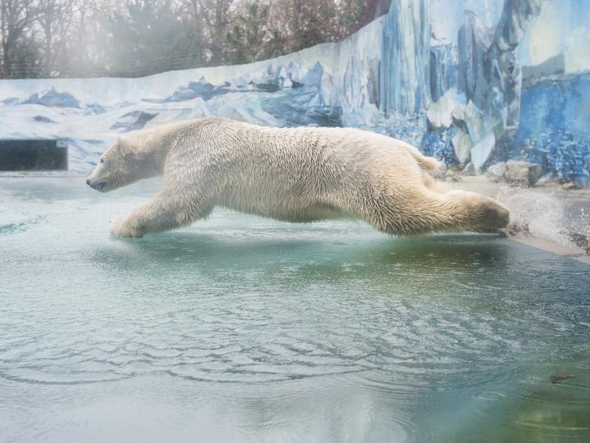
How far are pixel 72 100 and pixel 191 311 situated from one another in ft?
46.3

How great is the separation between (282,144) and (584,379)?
8.44 feet

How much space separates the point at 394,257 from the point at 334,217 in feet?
2.06

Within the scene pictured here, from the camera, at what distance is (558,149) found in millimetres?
5342

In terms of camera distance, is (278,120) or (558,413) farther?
(278,120)

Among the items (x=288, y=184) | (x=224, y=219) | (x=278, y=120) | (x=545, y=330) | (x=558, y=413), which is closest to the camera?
(x=558, y=413)

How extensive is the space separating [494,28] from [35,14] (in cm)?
1321

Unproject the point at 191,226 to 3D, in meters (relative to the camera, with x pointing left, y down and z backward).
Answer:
(0.83, 0.04, -4.96)

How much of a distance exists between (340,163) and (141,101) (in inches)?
495

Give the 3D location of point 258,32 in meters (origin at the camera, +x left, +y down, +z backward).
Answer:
(0.84, -4.39, -14.40)

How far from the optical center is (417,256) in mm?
3322

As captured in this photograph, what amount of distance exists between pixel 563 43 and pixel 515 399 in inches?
182

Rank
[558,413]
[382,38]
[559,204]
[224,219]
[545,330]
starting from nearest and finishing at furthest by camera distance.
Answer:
[558,413], [545,330], [559,204], [224,219], [382,38]

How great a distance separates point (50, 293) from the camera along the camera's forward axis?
254 cm

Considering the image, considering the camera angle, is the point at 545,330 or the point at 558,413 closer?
the point at 558,413

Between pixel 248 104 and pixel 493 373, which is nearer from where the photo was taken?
pixel 493 373

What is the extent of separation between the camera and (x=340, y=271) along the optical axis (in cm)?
295

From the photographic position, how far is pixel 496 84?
6523 millimetres

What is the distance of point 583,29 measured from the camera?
4.96 m

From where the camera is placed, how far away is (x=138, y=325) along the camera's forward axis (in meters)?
2.05

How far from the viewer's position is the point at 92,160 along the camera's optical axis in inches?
589

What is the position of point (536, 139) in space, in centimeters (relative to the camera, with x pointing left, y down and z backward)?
(-221, -74, -569)

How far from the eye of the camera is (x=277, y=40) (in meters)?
14.3
